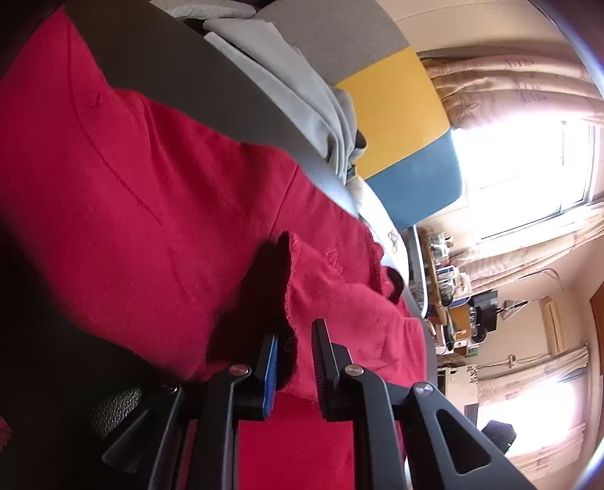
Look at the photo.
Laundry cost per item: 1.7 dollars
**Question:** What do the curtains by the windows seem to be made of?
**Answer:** Fabric

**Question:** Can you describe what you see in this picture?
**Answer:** A two-jawed gripper is over a red garment spread on a dark surface, with a grey cloth, a yellow, blue and grey panel, cluttered shelves and bright curtained windows beyond.

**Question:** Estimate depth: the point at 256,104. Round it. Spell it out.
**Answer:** twenty centimetres

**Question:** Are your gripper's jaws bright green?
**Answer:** No, they're mostly black.

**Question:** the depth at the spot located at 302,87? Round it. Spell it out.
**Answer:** forty-two centimetres

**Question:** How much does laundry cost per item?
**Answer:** 1.7 dollars

